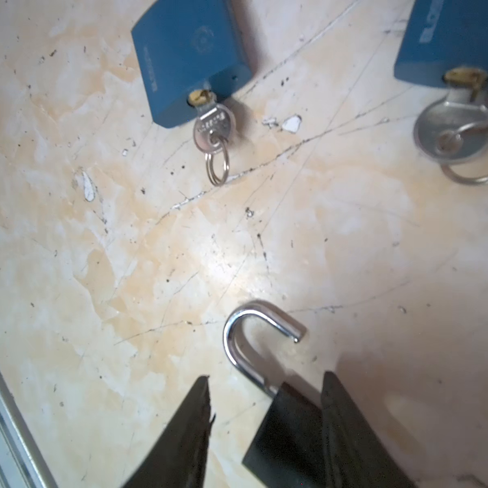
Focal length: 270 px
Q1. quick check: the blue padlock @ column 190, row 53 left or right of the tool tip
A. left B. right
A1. A.

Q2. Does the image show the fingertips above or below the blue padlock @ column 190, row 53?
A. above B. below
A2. B.

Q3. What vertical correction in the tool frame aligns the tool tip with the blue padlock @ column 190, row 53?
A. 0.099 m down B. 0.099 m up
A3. B.

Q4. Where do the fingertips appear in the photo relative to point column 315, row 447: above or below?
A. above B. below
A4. A.

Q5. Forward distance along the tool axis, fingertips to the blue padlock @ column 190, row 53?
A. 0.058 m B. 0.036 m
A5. A.

